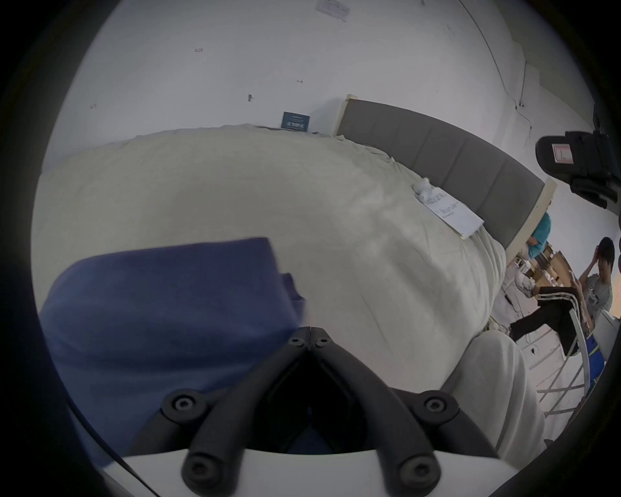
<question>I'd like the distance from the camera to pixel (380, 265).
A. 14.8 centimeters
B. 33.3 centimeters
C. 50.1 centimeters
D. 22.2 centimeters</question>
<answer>D</answer>
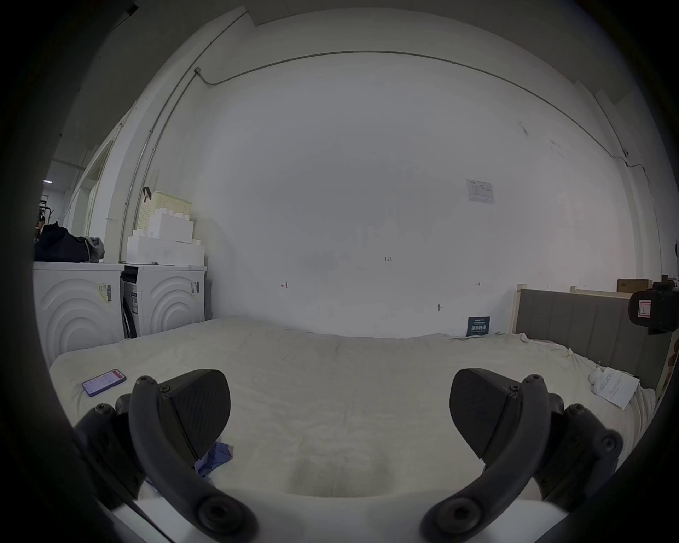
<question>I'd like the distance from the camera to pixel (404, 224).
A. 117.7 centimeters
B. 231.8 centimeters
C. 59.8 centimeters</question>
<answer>A</answer>
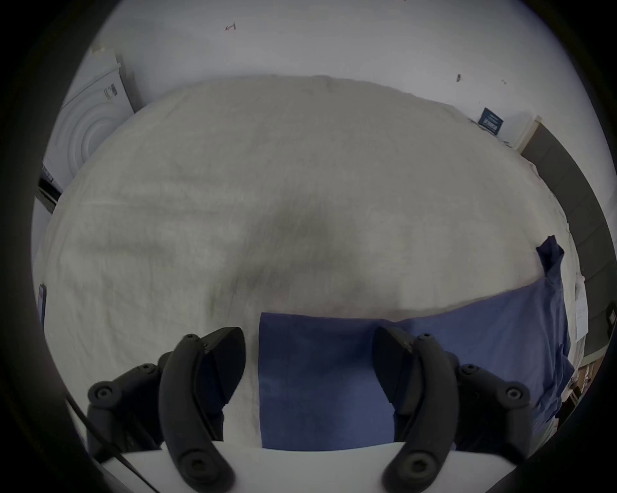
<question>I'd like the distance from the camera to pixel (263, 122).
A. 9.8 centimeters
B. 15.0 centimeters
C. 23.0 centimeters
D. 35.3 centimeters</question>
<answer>C</answer>
